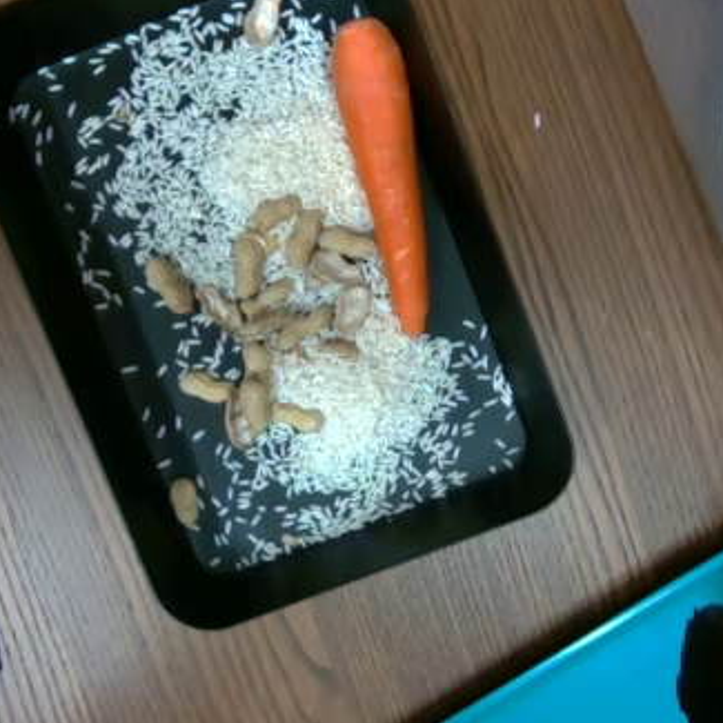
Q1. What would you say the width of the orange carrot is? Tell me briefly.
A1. Probably around 0.024 meters.

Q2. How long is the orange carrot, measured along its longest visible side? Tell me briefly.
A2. Somewhere around 0.131 meters.

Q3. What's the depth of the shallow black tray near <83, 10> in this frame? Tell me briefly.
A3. Looks like 0.303 meters.

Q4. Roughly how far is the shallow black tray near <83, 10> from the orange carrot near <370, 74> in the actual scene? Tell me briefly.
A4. approx 0.125 meters

